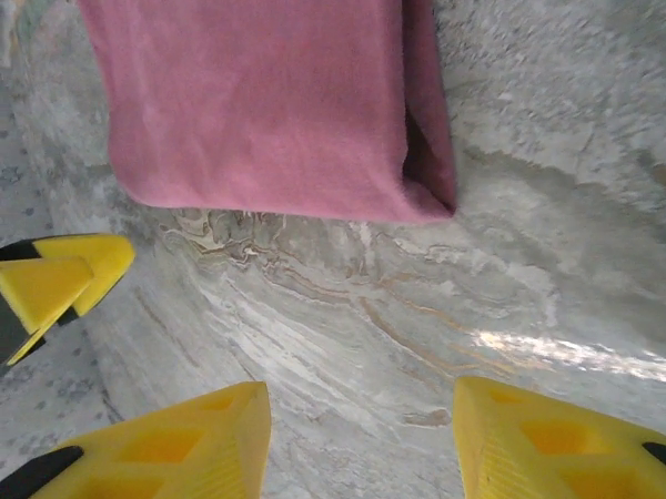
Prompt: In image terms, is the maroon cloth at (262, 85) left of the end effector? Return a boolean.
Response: true

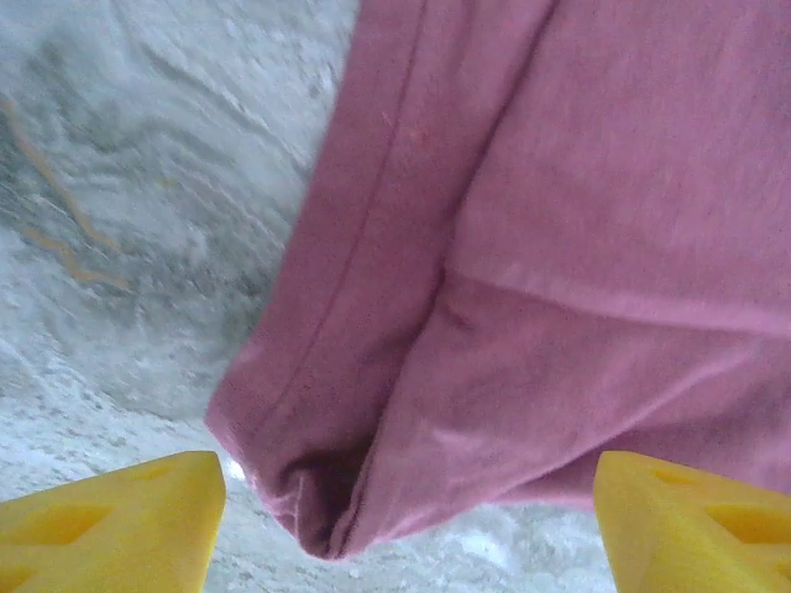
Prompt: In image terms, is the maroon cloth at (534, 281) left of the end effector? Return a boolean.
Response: false

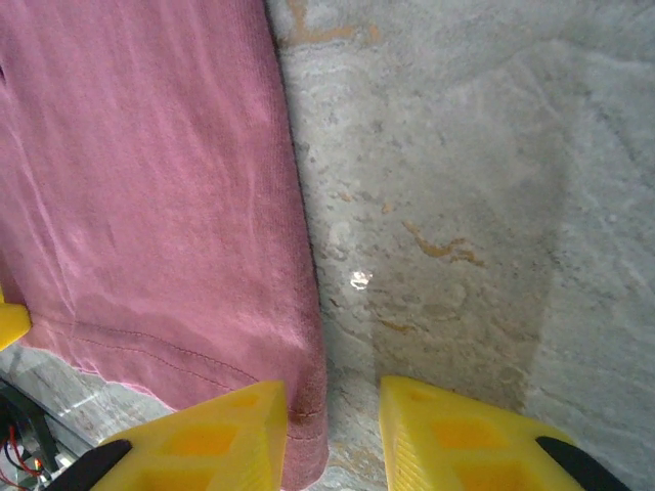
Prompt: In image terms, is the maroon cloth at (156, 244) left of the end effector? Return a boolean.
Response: true

